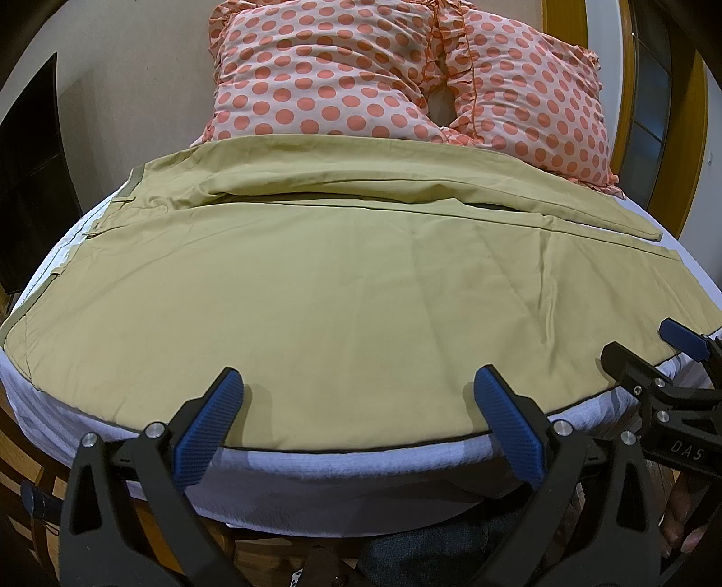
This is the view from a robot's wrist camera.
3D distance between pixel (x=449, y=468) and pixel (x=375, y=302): 9 centimeters
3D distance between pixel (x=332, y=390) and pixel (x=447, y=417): 5 centimeters
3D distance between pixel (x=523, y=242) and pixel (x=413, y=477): 20 centimeters
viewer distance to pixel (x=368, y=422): 10 centimeters
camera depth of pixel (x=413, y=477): 9 centimeters
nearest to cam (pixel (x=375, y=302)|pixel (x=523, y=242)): Pixel (x=375, y=302)
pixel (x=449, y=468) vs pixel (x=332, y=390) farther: Pixel (x=332, y=390)
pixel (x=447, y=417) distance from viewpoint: 10 centimeters
